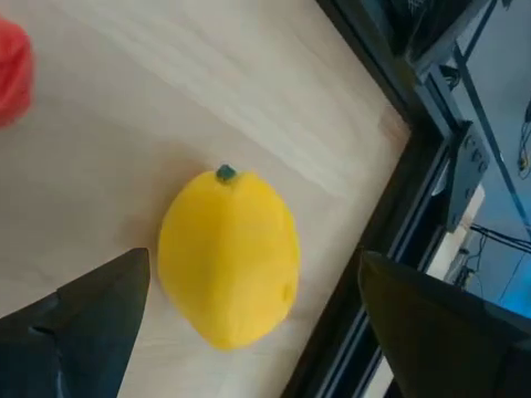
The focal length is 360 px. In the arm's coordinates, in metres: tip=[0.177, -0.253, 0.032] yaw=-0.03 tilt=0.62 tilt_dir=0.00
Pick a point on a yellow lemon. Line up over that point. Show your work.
Yellow lemon: at (228, 239)
Where the gripper would land: (249, 255)
Error right in the image ≈ -0.007 m
Error up in the image ≈ 0.007 m
Image right, in the arm's axes = (cos(yaw), sin(yaw)) = (cos(-0.03), sin(-0.03)) = (1.000, -0.030)
Image up, in the arm's axes = (-sin(yaw), cos(yaw)) = (0.030, 1.000)
Move = error right * image right + error up * image up = -0.007 * (1.000, -0.030) + 0.007 * (0.030, 1.000) = (-0.007, 0.007) m
Target = tip + move = (0.177, -0.253) + (-0.007, 0.007) = (0.170, -0.246) m
Length of the move = sqrt((-0.007)^2 + 0.007^2) = 0.010 m
Already lined up (within 0.02 m)? 0.010 < 0.02, so yes
